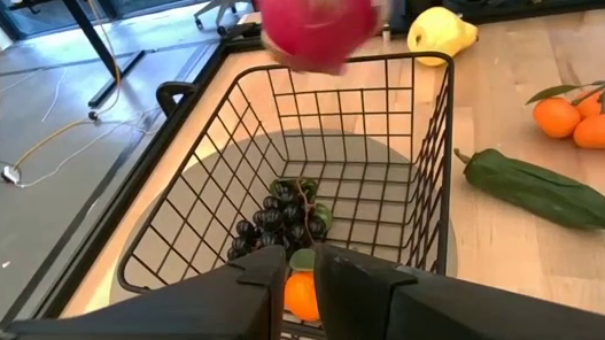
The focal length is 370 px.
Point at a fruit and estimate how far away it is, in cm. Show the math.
Pixel: (555, 111)
Opposite edges: (540, 100), (572, 132)
Size in the image = √((572 - 540)² + (132 - 100)²) = 45 px
True size ≈ 4.7 cm
Distance from the camera = focal length · true size / size in the image = 370 · 4.7 / 45 = 38.6 cm
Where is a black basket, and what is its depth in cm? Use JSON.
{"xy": [297, 125], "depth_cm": 58.0}
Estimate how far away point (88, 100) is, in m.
2.733
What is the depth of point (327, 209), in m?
0.425
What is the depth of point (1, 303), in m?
1.585
